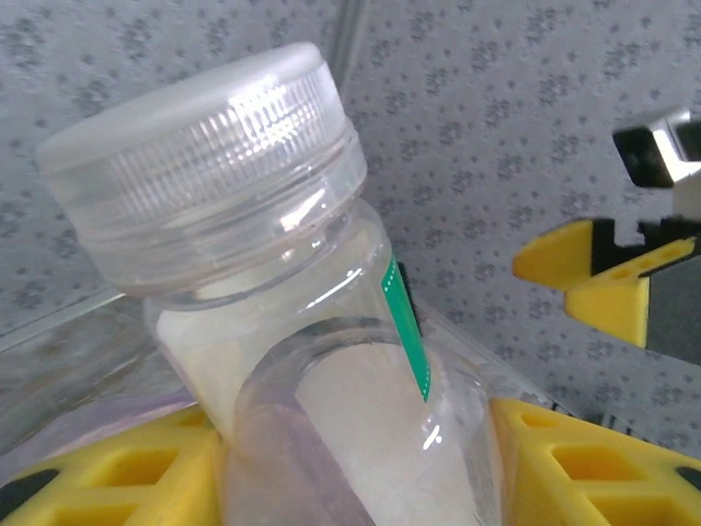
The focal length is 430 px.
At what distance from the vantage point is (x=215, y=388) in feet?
0.232

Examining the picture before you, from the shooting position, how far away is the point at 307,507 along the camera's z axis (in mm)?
69

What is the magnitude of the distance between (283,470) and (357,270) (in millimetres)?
35

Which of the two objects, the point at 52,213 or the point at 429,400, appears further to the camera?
the point at 52,213

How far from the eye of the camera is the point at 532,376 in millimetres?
824

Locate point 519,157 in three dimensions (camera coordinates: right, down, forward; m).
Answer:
(0.259, -0.168, 0.677)

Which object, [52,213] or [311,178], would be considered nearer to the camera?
[311,178]

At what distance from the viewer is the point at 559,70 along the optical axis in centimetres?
59.8

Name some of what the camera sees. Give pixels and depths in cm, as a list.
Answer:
- held bottle (285,329): 7.0 cm

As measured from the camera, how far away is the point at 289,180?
2.51 inches

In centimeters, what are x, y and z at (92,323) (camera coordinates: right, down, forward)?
(-37.8, 8.6, 61.2)

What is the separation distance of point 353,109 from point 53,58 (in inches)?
19.61

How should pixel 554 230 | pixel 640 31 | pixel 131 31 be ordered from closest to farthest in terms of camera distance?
pixel 554 230
pixel 131 31
pixel 640 31

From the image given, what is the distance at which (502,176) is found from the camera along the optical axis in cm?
70.7

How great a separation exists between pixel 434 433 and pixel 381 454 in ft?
0.038

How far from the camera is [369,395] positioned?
73mm

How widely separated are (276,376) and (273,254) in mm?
20

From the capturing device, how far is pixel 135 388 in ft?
1.841
